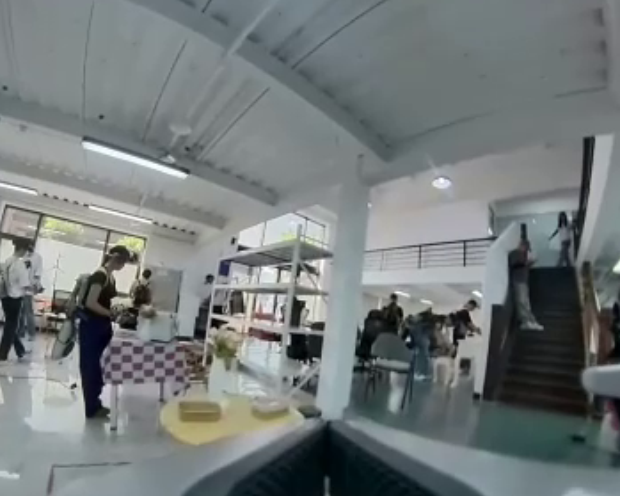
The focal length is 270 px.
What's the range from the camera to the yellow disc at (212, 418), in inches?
Roughly 34.1 inches.
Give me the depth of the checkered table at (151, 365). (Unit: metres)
It's about 1.928 metres away.
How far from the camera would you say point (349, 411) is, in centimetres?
Point (349, 411) sits about 222.4 centimetres away.
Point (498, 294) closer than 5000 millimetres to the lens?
Yes.
